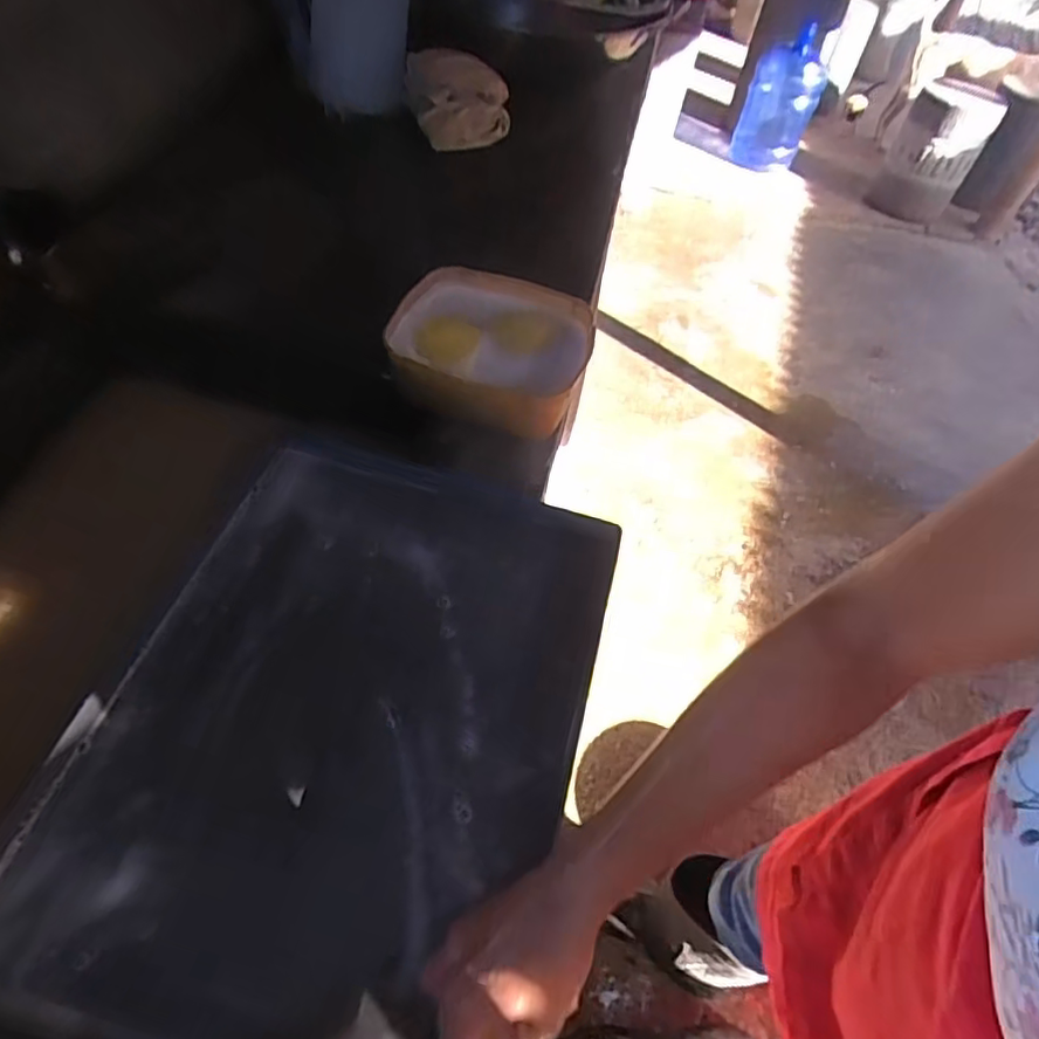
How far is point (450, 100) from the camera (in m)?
0.995
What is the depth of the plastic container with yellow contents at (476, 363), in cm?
71.0
